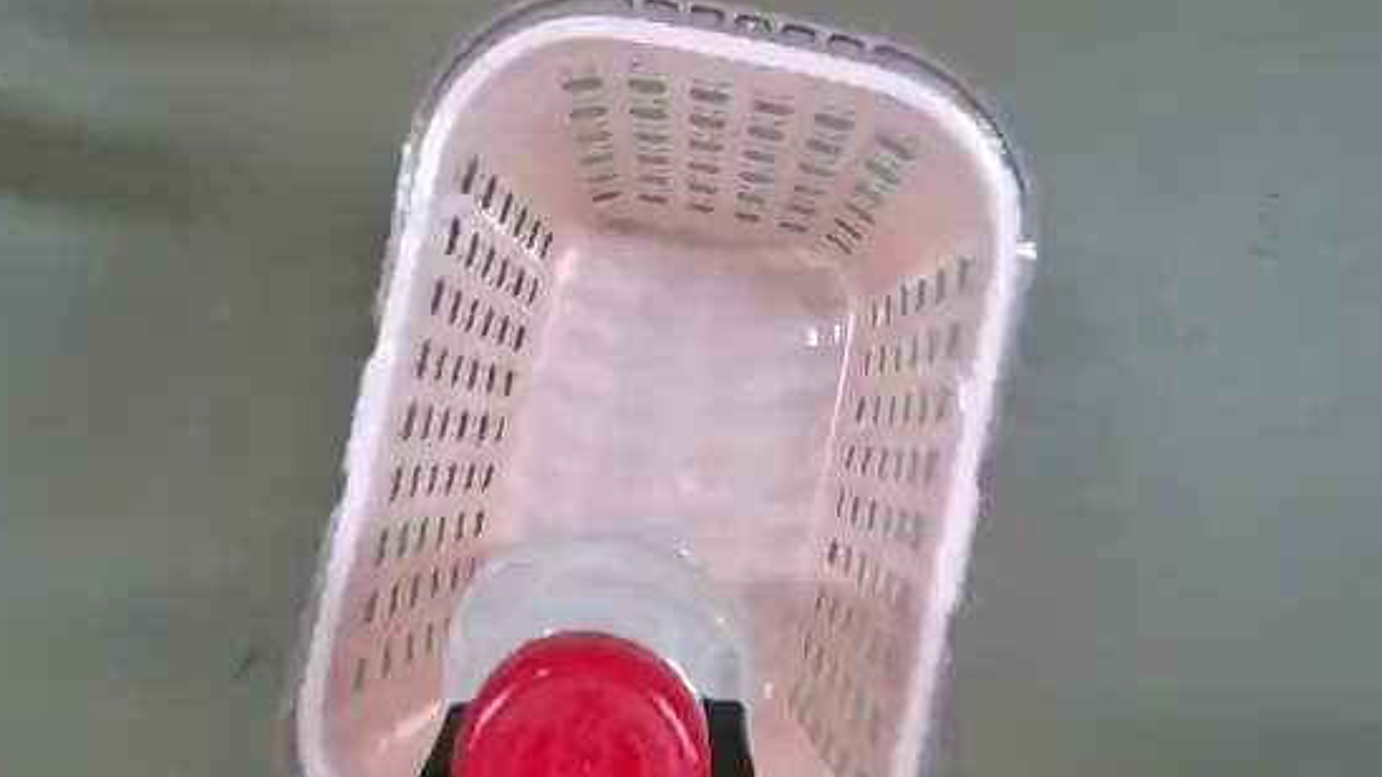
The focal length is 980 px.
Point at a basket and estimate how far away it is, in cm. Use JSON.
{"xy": [712, 251], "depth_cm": 46.4}
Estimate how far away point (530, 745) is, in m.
0.114
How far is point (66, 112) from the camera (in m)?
0.483
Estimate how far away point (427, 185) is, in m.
0.300
